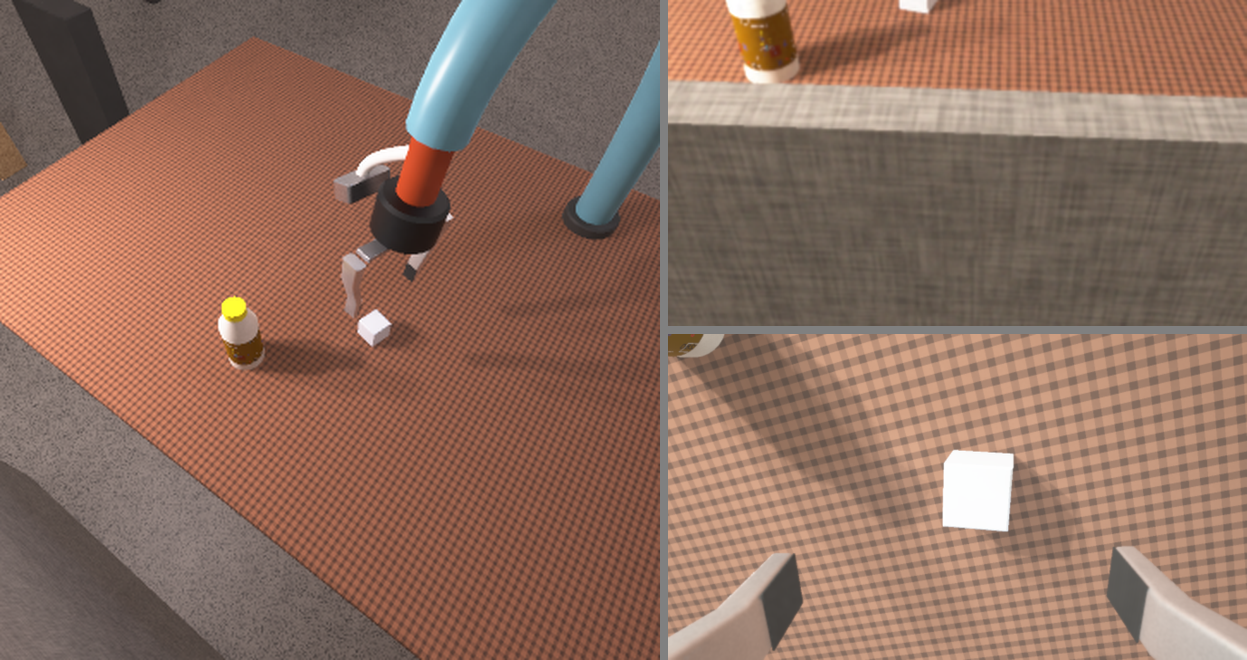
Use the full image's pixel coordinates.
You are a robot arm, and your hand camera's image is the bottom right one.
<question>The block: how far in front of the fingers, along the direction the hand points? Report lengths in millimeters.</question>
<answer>~68 millimetres</answer>
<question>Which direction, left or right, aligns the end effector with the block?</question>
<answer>Right</answer>
